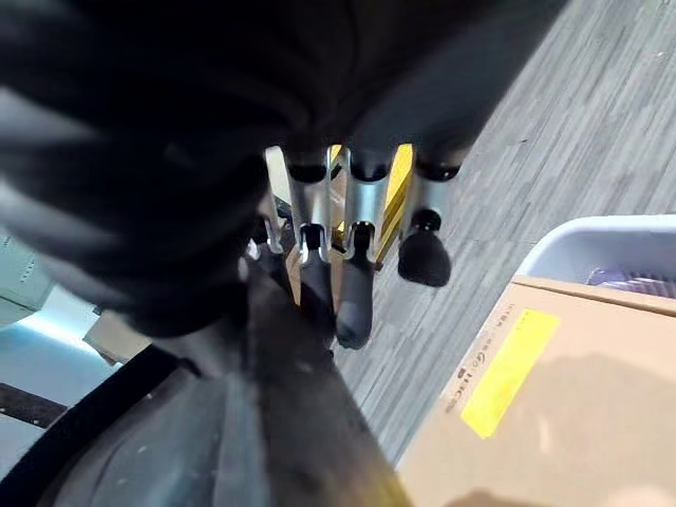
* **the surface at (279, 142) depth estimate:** 7.3 centimeters.
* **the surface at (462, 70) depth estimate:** 7.4 centimeters.
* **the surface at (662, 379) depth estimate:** 19.1 centimeters.
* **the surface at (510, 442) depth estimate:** 25.1 centimeters.
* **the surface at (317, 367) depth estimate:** 7.6 centimeters.
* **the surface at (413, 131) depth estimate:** 9.7 centimeters.
